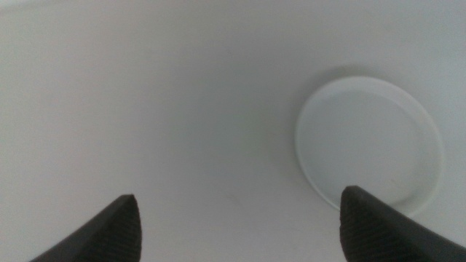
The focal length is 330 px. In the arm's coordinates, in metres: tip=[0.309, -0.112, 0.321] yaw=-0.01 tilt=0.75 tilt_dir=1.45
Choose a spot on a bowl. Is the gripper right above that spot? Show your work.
Bowl: pixel (370, 142)
Spot straight below the gripper: (216, 248)
Error right in the image ≈ 0.213 m
Error up in the image ≈ 0.135 m
Image right, in the arm's axes = (cos(yaw), sin(yaw)) = (cos(-0.01), sin(-0.01)) = (1.000, -0.010)
Image up, in the arm's axes = (-sin(yaw), cos(yaw)) = (0.010, 1.000)
Move = error right · image right + error up · image up = 0.213 · (1.000, -0.010) + 0.135 · (0.010, 1.000) = (0.214, 0.133) m
Target = tip + move = (0.309, -0.112) + (0.214, 0.133) = (0.523, 0.021) m
Length of the move = √(0.214² + 0.133²) = 0.252 m
Lined up (within 0.02 m)? 0.252 ≥ 0.02, so no
